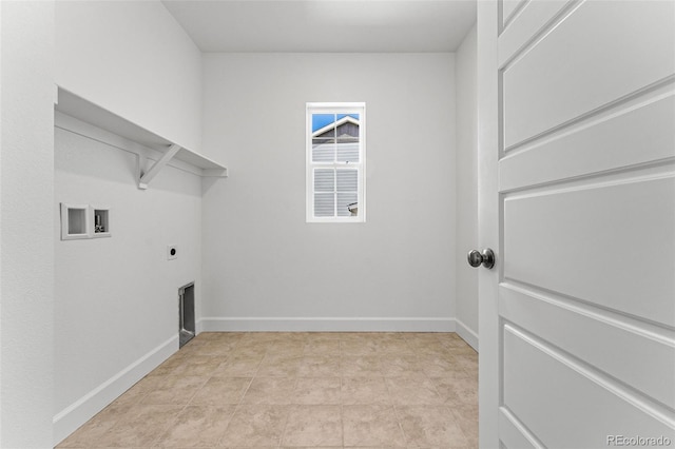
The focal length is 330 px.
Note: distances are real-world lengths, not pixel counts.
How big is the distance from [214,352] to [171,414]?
0.93 meters

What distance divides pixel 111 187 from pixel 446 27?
2.98 metres

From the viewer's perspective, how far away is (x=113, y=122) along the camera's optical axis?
184cm

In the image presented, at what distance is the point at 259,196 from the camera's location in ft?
11.1

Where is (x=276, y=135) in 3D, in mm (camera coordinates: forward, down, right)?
(3375, -909, -619)

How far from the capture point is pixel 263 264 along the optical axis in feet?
11.1

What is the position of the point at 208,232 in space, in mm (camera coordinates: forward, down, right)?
(3385, 81, -1322)

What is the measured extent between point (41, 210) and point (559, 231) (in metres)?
1.12

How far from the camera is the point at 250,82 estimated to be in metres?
3.37

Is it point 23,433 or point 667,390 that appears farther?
point 23,433

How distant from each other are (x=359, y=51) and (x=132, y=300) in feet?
9.82

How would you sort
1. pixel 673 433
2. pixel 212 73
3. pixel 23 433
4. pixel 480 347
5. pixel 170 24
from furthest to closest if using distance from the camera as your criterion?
pixel 212 73 → pixel 170 24 → pixel 480 347 → pixel 23 433 → pixel 673 433

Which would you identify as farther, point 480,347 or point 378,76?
point 378,76

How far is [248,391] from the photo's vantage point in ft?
7.03

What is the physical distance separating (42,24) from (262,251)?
277 centimetres

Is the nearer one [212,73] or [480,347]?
[480,347]

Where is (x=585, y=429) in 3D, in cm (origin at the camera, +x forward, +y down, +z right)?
(61, 38, 46)

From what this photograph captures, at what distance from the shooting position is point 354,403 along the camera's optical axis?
6.56 feet

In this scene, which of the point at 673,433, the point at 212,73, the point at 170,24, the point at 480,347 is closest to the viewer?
the point at 673,433

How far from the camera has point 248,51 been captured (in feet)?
11.0

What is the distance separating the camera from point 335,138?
353 centimetres

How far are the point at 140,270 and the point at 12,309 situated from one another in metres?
1.87

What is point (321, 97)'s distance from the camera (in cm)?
338
